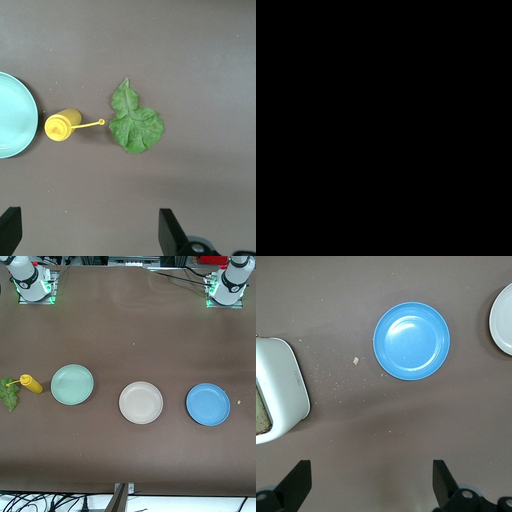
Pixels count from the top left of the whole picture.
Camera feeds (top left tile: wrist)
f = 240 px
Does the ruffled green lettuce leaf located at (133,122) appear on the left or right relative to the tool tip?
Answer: right
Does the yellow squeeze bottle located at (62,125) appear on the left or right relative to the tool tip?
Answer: left
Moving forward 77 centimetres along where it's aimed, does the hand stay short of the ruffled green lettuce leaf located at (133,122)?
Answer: no
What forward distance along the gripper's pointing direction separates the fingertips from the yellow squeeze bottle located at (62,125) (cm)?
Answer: 24 centimetres
